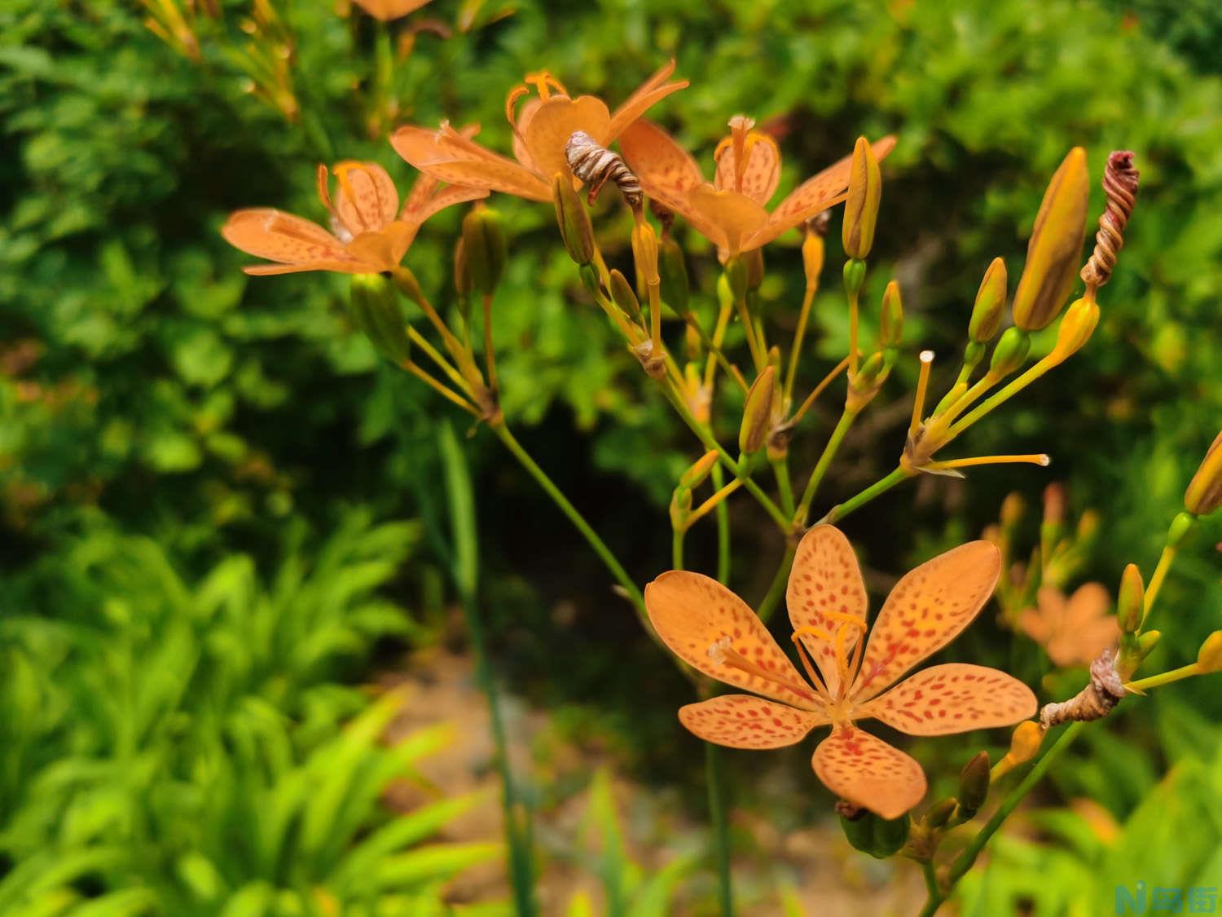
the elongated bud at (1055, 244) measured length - 24 mm.
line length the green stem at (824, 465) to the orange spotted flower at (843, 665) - 28 mm.
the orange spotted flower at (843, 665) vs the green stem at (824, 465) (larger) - The orange spotted flower.
